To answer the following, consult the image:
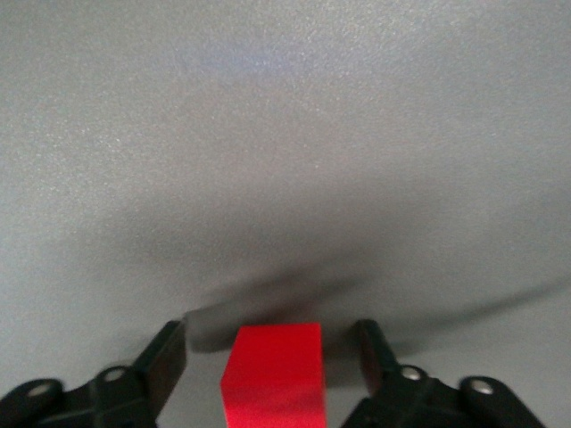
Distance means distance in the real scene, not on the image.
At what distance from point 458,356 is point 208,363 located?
0.353ft

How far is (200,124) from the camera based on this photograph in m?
0.129

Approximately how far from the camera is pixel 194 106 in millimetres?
128

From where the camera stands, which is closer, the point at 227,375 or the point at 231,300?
the point at 227,375

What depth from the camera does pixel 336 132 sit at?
0.414ft

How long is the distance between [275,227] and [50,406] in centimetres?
8.8

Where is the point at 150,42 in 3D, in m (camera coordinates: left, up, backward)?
(0.050, 0.062, -0.123)

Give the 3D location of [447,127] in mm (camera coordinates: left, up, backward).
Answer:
(-57, 32, -123)

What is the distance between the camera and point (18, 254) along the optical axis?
147 millimetres

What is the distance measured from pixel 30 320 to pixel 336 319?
0.450ft

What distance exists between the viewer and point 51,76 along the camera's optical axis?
129mm

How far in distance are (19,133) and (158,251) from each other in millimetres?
71

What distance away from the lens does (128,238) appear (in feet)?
0.465

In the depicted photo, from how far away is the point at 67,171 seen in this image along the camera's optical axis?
13.7cm

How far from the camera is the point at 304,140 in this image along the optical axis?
128mm

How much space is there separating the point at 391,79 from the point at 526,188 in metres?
0.064

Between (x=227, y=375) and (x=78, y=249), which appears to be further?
(x=78, y=249)

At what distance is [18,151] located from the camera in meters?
0.136

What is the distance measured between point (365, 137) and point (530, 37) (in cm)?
6.3

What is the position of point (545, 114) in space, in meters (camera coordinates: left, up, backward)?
(-0.090, 0.035, -0.120)

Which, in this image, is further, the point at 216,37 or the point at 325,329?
the point at 325,329
